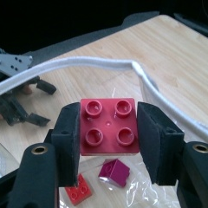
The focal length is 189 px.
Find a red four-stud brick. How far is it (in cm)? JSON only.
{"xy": [109, 126], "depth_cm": 10.8}
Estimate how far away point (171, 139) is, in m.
0.071
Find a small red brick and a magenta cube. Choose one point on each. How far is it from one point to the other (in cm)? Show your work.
Small red brick: pixel (81, 191), depth ≈ 27.1 cm
Magenta cube: pixel (116, 172), depth ≈ 27.6 cm
Difference across the image ≈ 5.7 cm
Depth difference = 27.6 - 27.1 = 0.5 cm
Total distance = √(difference across the image² + depth difference²) = √(5.7² + 0.5²) = 5.7 cm
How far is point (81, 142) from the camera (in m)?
0.103
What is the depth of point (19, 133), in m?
0.369
